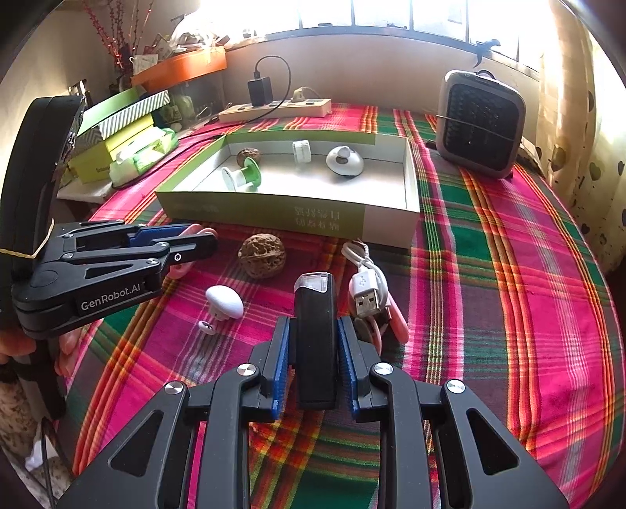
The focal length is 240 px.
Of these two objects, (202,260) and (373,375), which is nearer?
(373,375)

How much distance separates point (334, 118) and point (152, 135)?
0.359m

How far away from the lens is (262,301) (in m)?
0.154

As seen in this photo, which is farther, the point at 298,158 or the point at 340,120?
the point at 340,120

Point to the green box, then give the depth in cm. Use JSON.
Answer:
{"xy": [274, 213], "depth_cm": 18.1}

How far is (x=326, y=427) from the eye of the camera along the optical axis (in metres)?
0.101

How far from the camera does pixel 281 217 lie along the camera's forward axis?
183mm

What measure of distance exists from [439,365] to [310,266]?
0.108 metres

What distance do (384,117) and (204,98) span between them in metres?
0.487

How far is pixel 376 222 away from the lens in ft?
0.528

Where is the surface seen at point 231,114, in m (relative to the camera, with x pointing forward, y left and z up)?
(0.454, 0.181, 0.337)

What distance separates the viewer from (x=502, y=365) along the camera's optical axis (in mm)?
105

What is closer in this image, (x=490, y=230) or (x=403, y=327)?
(x=403, y=327)

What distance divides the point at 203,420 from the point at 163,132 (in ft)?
1.648

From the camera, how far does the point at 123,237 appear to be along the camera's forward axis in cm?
13.8

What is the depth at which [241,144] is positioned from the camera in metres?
0.292

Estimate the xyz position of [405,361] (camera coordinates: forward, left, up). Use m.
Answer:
(0.120, -0.053, -0.055)

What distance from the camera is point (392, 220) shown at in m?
0.156
